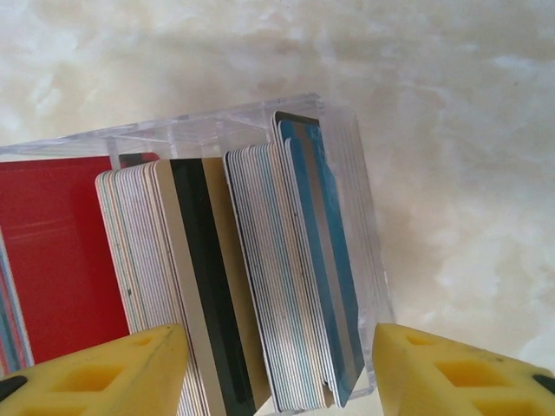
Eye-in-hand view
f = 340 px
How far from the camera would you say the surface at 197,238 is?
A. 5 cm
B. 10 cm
B.
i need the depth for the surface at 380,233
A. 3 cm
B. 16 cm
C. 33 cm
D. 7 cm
B.
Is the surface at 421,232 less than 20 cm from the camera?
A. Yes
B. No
A.
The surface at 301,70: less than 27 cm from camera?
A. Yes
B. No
A.
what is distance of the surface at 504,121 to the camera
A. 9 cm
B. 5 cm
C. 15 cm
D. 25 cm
C.
